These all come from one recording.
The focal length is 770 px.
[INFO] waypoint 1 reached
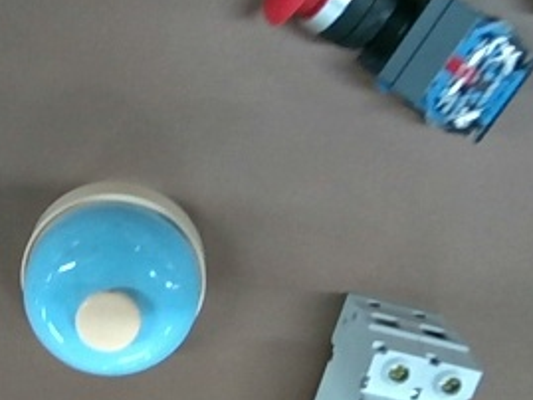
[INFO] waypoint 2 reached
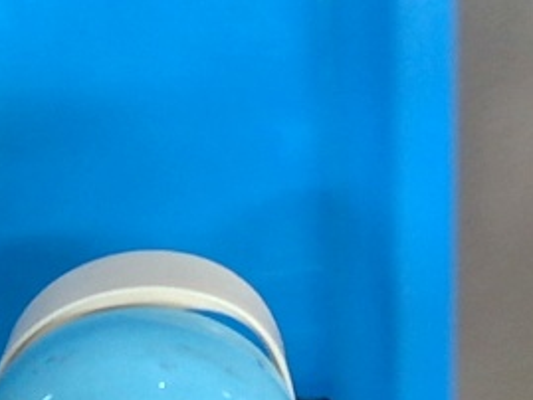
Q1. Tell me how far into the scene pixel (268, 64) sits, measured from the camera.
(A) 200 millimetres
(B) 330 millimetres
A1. A

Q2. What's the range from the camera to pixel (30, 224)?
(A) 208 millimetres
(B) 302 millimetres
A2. A

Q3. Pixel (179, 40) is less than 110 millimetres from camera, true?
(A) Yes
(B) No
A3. B

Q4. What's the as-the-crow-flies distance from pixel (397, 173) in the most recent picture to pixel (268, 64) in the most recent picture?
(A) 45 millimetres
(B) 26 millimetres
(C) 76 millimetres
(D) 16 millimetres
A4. A

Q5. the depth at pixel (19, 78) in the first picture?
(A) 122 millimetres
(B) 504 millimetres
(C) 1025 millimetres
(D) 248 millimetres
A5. D

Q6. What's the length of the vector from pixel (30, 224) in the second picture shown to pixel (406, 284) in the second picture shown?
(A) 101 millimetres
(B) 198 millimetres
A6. A

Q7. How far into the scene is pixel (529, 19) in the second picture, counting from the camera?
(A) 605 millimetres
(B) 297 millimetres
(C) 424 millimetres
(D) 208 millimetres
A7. D

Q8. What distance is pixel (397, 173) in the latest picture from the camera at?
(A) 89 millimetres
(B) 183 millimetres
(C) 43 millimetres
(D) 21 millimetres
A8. B

